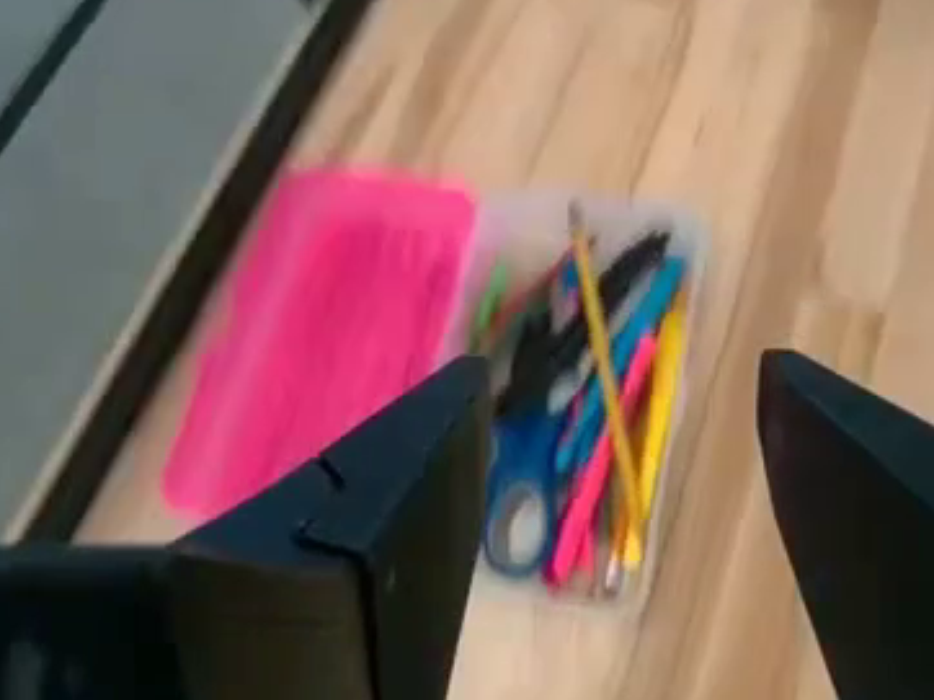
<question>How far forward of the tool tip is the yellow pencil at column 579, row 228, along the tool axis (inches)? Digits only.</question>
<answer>15.1</answer>
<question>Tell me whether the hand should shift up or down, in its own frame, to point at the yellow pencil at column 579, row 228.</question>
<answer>down</answer>
